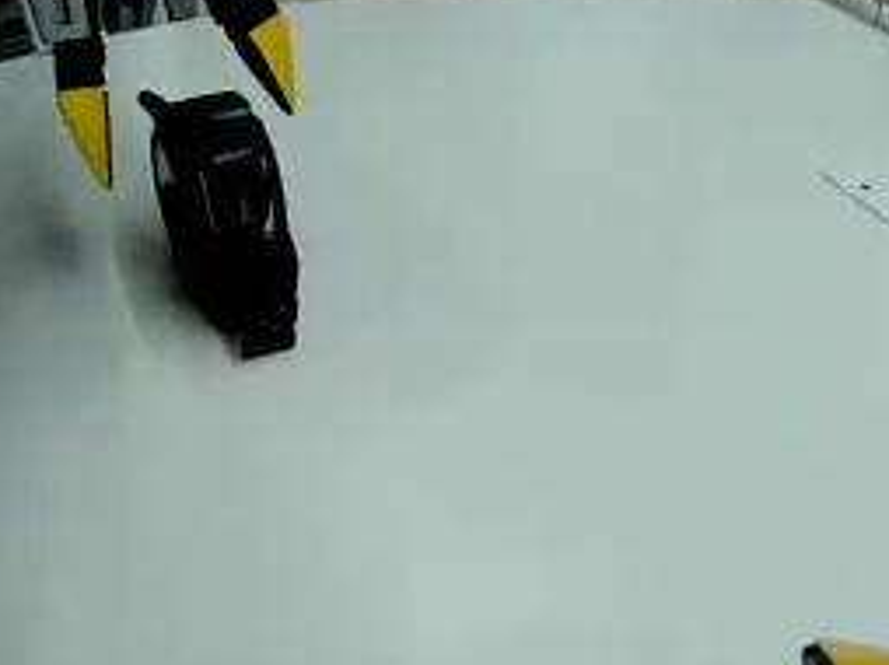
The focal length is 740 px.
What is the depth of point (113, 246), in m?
0.363
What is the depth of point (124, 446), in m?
0.265
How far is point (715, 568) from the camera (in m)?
0.234
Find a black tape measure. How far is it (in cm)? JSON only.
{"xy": [222, 197], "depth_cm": 29.2}
